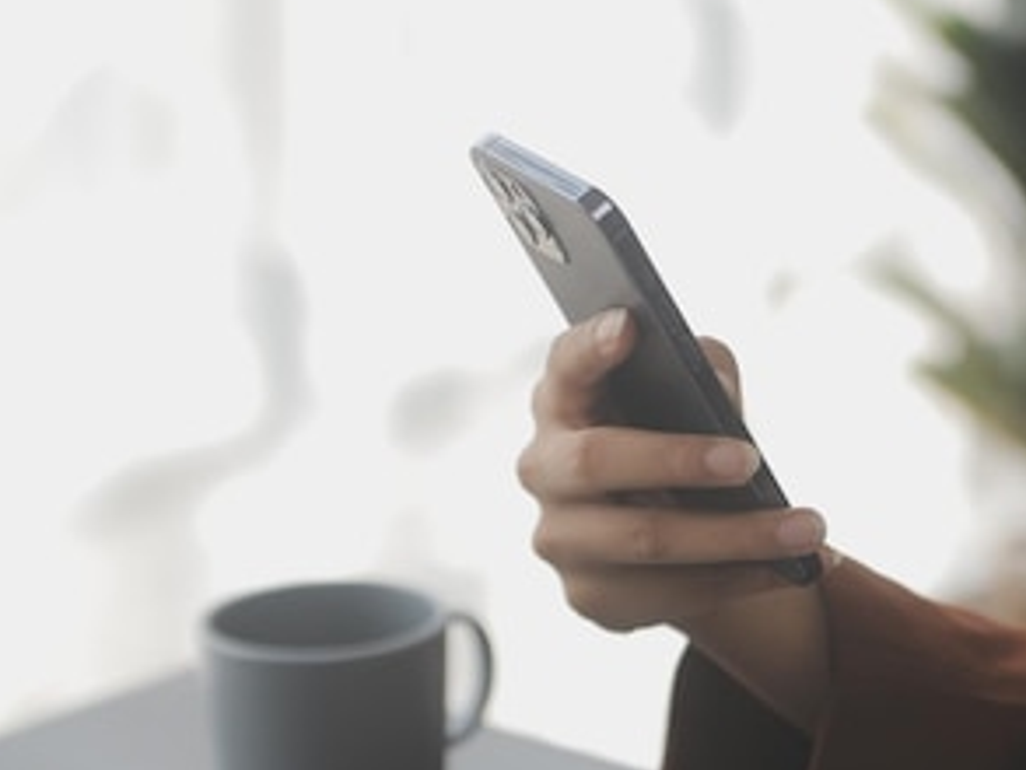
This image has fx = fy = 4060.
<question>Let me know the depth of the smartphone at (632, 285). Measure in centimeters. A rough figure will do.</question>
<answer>approximately 113 cm</answer>
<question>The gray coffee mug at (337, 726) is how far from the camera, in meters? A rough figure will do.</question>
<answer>approximately 1.32 m</answer>
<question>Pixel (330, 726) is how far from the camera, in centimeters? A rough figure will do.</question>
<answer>approximately 132 cm</answer>
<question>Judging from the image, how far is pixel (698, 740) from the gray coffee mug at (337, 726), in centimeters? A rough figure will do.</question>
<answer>approximately 12 cm</answer>
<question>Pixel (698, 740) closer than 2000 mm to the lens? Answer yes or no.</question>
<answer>yes</answer>
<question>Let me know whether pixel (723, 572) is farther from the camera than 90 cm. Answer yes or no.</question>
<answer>yes</answer>
